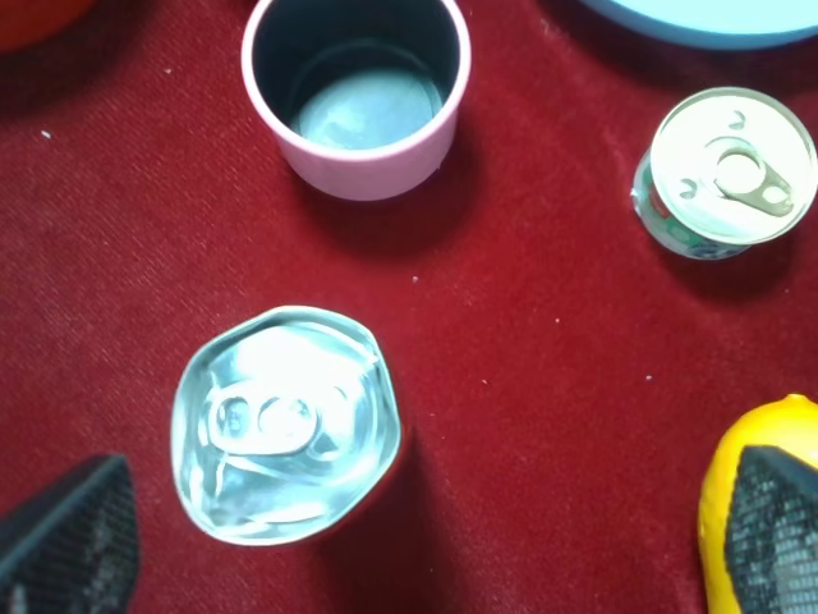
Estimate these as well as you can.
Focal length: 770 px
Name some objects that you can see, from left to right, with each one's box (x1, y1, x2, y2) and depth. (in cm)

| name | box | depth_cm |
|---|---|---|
| silver soda can | [171, 307, 403, 545] | 17.5 |
| pink cup | [242, 0, 472, 201] | 34.7 |
| small tin can | [631, 87, 818, 260] | 31.0 |
| yellow lemon | [698, 394, 818, 614] | 27.9 |

